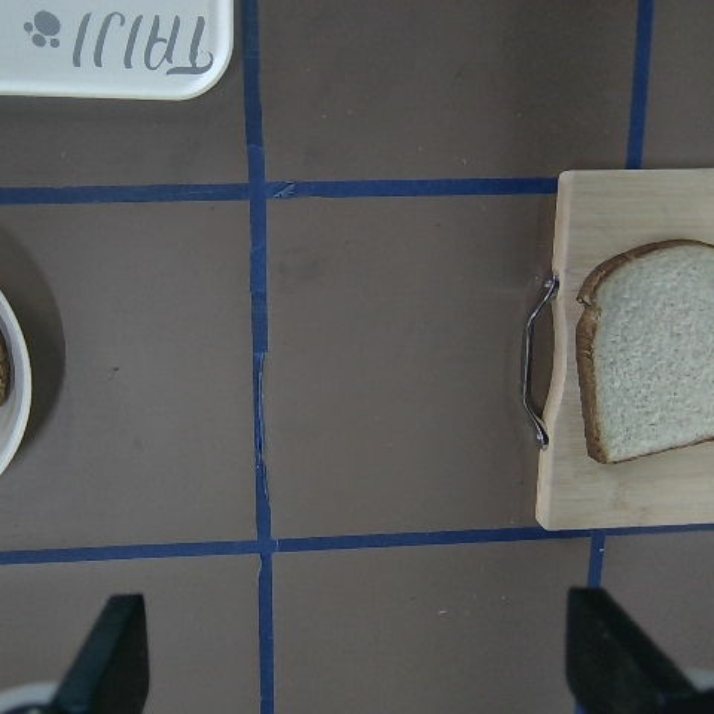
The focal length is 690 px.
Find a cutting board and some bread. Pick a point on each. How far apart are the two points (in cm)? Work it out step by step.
Cutting board: at (613, 211), depth ≈ 42.4 cm
Bread: at (659, 333), depth ≈ 43.3 cm
Offset across the image ≈ 8.1 cm
Depth offset = 43.3 - 42.4 = 0.9 cm
Distance = sqrt(offset across the image^2 + depth offset^2) = sqrt(8.1^2 + 0.9^2) = 8.1 cm
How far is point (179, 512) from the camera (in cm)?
46.4
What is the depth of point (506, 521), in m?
0.48
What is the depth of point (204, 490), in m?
0.46
